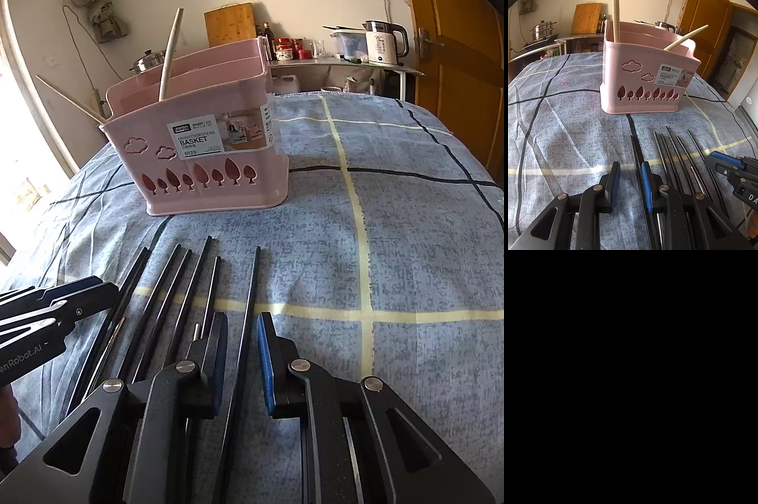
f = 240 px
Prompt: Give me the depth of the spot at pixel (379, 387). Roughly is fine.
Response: Approximately 6 cm

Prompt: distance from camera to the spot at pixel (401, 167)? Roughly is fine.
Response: Approximately 21 cm

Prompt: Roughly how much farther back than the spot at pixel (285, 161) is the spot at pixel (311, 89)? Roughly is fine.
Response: Approximately 99 cm

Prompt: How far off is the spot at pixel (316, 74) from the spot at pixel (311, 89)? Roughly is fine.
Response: Approximately 11 cm

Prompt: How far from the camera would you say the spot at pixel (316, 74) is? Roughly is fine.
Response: Approximately 114 cm

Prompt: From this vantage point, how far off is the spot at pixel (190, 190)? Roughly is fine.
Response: Approximately 21 cm

